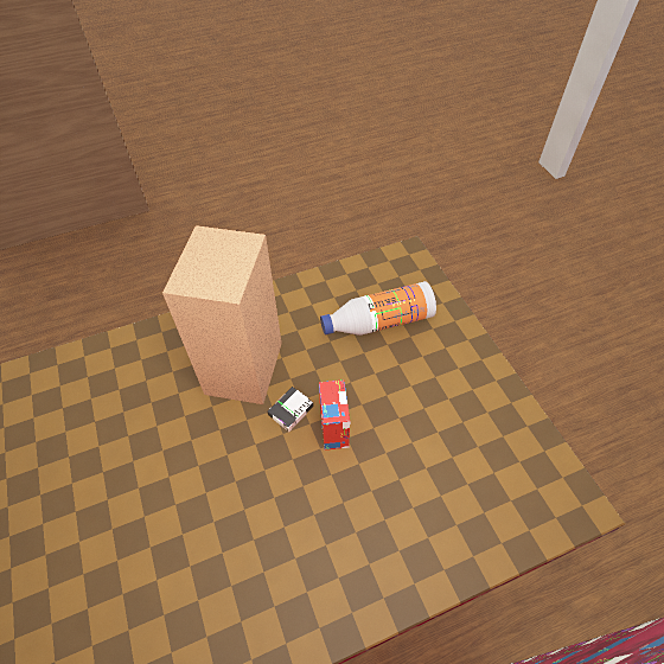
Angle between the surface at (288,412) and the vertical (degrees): 90
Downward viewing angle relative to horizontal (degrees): 54
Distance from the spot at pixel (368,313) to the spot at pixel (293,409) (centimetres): 18.2
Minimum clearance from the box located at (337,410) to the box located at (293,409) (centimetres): 1.2
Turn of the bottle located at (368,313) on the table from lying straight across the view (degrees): 17
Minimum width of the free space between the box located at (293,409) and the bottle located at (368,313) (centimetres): 9.7
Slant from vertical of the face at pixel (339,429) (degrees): 0
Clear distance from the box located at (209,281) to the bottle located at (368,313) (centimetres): 6.6
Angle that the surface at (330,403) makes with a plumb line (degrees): 90
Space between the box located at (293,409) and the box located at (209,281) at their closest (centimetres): 1.7
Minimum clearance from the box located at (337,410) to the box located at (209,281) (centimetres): 8.3
